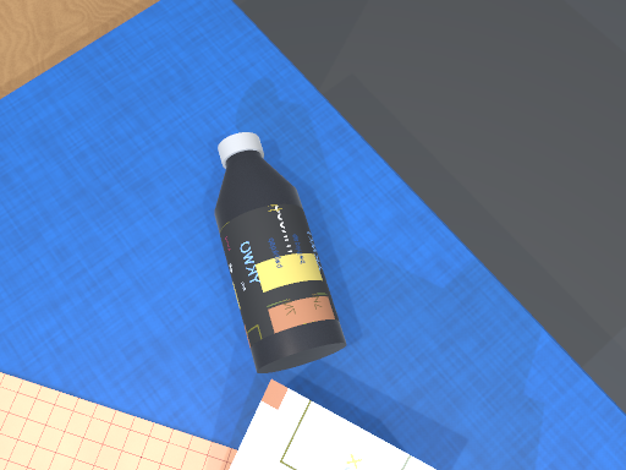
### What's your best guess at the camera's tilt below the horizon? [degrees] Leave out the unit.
70

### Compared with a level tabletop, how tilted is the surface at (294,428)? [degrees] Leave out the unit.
31

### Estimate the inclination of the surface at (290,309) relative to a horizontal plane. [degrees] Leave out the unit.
2

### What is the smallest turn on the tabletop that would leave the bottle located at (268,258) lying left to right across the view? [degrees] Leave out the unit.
73

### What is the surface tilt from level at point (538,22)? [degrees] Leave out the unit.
0

